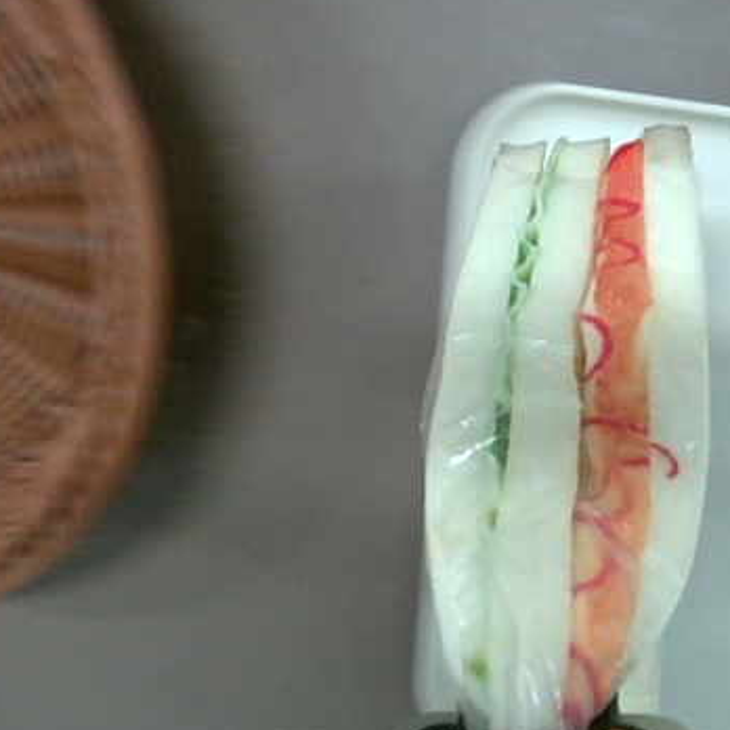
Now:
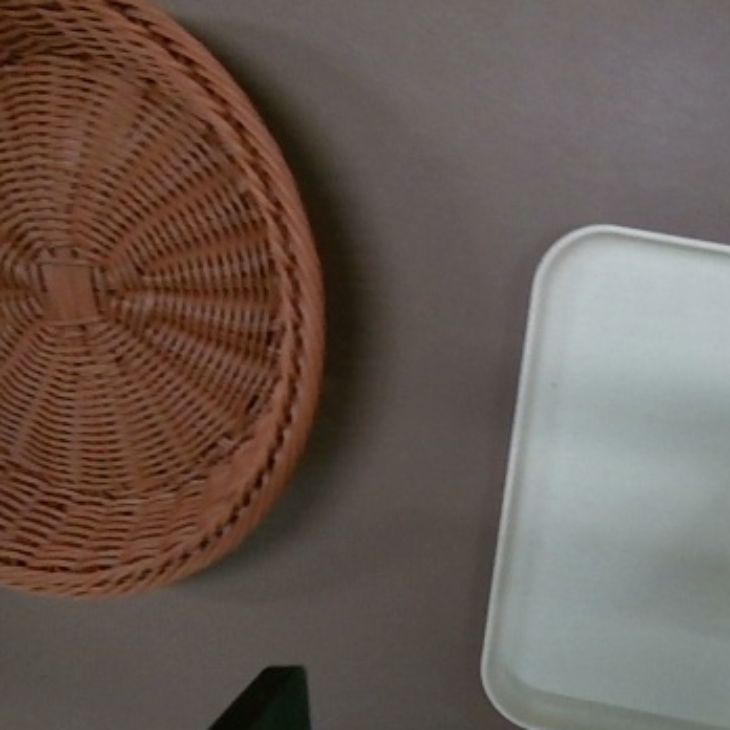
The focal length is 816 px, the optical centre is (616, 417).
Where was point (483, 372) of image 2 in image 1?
[398, 299]
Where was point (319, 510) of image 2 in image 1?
[194, 494]
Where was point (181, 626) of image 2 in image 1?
[25, 653]
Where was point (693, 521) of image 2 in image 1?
hidden
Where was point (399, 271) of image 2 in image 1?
[274, 164]
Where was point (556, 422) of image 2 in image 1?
hidden
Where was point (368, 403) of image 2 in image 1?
[246, 349]
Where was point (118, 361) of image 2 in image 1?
out of view
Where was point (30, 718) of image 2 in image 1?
out of view
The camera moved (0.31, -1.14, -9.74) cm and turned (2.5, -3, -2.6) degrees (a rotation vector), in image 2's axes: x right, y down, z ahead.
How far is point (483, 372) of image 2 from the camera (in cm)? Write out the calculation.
In image 1: (398, 299)
Lens distortion: small
Without the rotation = (398, 299) rotated by (-2.5, 3, 2.6) degrees = (449, 328)
Disparity in y = 328 - 372 = -44 px
Pixels from centre = 328 - 417 = -89 px
Depth = (focal length * move down - pixels from centre * move ahead) / disparity = (816 * (-1.14) - (-89) * (-9.74)) / (-44) = (-930.24 - 866.86) / (-44) = -1797.1 / (-44) = 40.8 cm
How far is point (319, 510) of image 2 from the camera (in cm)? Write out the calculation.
In image 1: (194, 494)
Lens distortion: small
Without the rotation = (194, 494) rotated by (-2.5, 3, 2.6) degrees = (241, 510)
Disparity in x = 241 - 319 = -78 px
Pixels from centre = 241 - 616 = -375 px
Depth = (focal length * move right - pixels from centre * move ahead) / disparity = (816 * 0.31 - (-375) * (-9.74)) / (-78) = (252.96 - 3652.5) / (-78) = -3399.54 / (-78) = 43.6 cm
